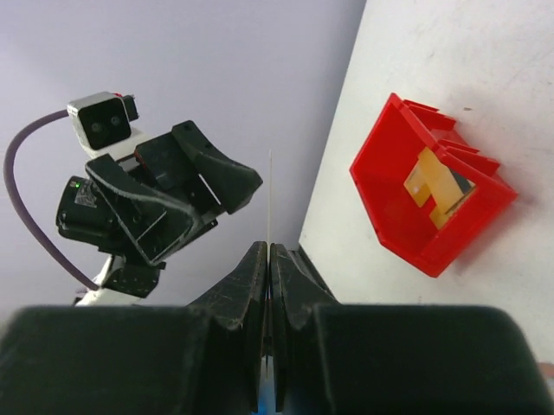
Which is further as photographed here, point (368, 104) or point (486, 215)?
point (368, 104)

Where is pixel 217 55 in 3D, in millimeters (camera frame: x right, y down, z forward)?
(-123, -323, 728)

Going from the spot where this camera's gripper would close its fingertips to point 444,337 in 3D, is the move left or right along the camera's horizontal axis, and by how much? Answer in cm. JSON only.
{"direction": "right", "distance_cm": 1.9}

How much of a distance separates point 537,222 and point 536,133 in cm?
8.2

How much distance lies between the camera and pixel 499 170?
13.16 inches

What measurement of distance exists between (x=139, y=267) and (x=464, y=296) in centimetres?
35.3

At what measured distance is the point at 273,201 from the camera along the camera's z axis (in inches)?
33.53

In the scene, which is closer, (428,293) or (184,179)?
(184,179)

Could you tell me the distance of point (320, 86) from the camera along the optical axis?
0.794 meters

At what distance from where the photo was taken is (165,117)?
741 millimetres

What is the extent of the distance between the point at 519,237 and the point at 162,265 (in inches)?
14.87

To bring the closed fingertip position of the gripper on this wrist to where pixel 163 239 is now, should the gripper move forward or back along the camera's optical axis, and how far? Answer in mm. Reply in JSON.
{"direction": "forward", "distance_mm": 121}

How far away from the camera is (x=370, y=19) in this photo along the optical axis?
2.177 ft

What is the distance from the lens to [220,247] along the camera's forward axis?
2.808 ft

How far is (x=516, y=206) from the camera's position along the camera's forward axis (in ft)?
1.017

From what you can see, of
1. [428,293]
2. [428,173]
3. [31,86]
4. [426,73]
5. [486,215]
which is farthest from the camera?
[31,86]

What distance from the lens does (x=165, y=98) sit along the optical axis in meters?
0.730

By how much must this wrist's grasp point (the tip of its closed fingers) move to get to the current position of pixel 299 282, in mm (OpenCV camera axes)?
(10, 3, -54)

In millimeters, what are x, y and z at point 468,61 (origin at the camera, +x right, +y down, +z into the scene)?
(228, -171, 397)

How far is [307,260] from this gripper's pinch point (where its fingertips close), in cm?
63.1

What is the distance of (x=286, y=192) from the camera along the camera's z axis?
0.853 m

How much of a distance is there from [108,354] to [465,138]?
1.410 ft

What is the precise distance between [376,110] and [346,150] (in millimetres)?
108

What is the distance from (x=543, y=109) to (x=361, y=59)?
1.407 ft

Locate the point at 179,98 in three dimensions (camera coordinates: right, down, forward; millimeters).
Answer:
(-207, -235, 736)

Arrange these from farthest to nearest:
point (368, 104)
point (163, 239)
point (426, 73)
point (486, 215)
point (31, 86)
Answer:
point (31, 86), point (368, 104), point (426, 73), point (486, 215), point (163, 239)

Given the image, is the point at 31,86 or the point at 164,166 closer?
the point at 164,166
